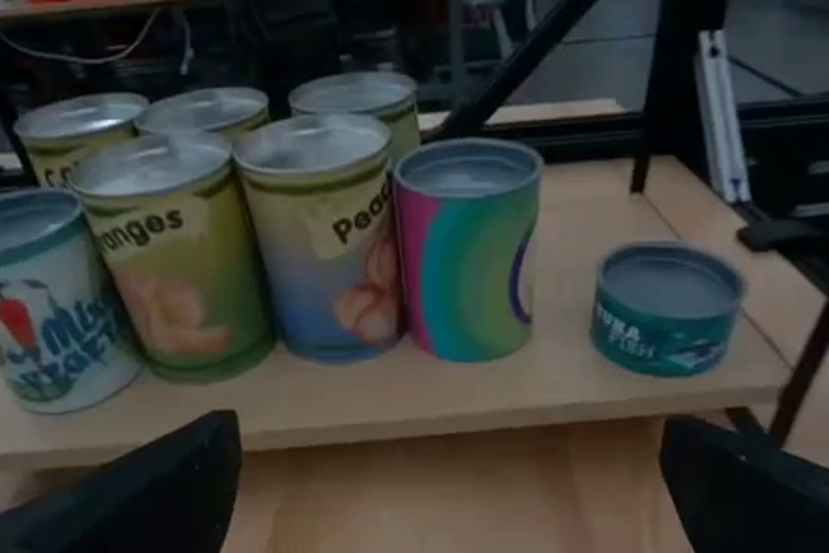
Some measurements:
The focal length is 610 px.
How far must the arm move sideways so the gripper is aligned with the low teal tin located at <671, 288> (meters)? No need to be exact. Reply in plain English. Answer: About 0.11 m right.
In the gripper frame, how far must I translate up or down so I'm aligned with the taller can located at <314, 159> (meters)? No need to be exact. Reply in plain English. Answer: Offset is 0.04 m up.
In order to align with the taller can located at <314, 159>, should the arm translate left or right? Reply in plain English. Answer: The taller can located at <314, 159>? left.
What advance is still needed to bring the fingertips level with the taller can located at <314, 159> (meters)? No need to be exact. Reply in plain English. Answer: Approx. 0.16 m.
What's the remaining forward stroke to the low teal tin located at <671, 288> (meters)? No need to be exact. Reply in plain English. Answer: 0.17 m more.
